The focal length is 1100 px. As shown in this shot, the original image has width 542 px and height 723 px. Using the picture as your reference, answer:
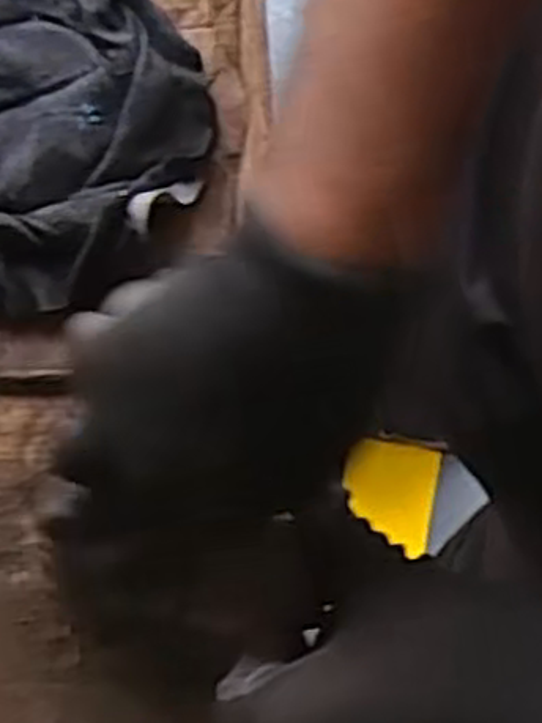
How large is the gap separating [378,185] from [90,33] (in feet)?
0.719

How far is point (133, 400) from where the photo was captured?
1.183 ft

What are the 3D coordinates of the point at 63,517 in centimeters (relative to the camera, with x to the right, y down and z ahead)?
(-8.3, 6.2, 43.5)

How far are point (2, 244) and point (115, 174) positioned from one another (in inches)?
2.27

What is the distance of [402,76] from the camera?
309 millimetres

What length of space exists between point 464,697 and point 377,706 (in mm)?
26

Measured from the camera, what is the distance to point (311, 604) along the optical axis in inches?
16.11

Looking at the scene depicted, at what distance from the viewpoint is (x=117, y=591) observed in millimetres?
436

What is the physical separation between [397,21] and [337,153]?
40mm

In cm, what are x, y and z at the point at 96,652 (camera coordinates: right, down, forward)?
(-7.4, 12.3, 46.3)

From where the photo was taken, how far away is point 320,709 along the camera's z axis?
1.147 feet

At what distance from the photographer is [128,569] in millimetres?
427

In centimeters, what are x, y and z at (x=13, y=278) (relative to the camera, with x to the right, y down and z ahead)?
(-11.1, -3.6, 46.6)

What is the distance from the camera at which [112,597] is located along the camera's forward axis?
17.29 inches

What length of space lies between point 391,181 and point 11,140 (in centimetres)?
21.6

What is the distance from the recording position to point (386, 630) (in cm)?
36.2

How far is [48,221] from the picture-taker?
1.526 ft

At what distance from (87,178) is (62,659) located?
0.204 metres
